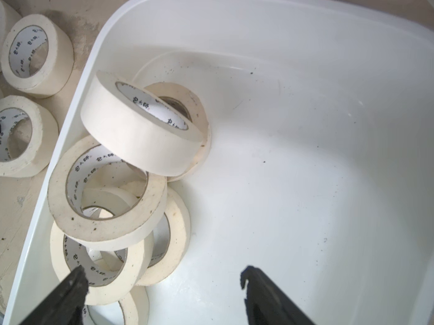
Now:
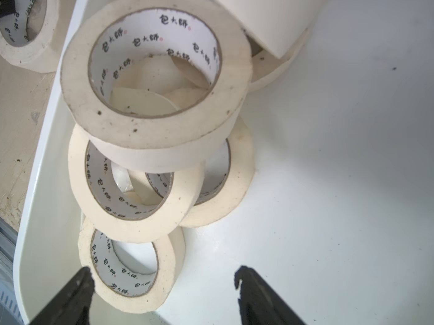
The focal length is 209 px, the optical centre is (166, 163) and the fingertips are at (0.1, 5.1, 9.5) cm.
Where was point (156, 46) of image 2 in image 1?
[113, 158]
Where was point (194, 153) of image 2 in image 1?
[133, 238]
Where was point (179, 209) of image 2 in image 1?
[133, 273]
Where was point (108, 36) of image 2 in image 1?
[79, 162]
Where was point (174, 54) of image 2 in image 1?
[125, 162]
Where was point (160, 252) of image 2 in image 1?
[126, 309]
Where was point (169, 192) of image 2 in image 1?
[126, 261]
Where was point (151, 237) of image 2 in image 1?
[114, 298]
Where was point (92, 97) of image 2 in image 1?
[68, 208]
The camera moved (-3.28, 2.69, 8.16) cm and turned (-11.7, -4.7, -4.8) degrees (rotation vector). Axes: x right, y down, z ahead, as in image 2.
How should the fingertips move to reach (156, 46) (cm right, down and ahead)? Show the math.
Same point in image 1: (113, 158)
Lens distortion: small, but non-square pixels can throw off triangulation
Estimated depth ≈ 16.5 cm
Right of the camera ≈ -0.8 cm
Down from the camera ≈ -8.7 cm
Offset = (right, down, depth) − fingertips = (-0.8, -8.7, 16.5) − (0.1, 5.1, 9.5) = (-0.9, -13.8, 7.0) cm
Is that point where the fingertips would close? no
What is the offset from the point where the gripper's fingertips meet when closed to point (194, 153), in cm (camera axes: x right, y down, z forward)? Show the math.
Same point in image 1: (133, 238)
Lens distortion: small
With the camera's turn undone = (133, 238) rotated by (11.7, 4.7, 4.8) degrees = (148, 190)
Disparity in x = 148 − 194 = -46 px
Pixels from centre = 148 − 166 = -18 px
Depth = (focal length × move right − pixels from centre × move ahead) ÷ disparity = (209 × (-3.28) − (-18) × 8.16) ÷ (-46) = (-685.52 − (-146.88)) ÷ (-46) = -538.64 ÷ (-46) = 11.7 cm
Right of the camera = (x − centre x) × depth ÷ focal length = (194 − 166) × 11.7 ÷ 209 = 1.6 cm
Down from the camera = (y − centre y) × depth ÷ focal length = (153 − 163) × 11.7 ÷ 209 = -0.6 cm
Offset = (right, down, depth) − fingertips = (1.6, -0.6, 11.7) − (0.1, 5.1, 9.5) = (1.5, -5.7, 2.2) cm
Is that point where the fingertips would close? no
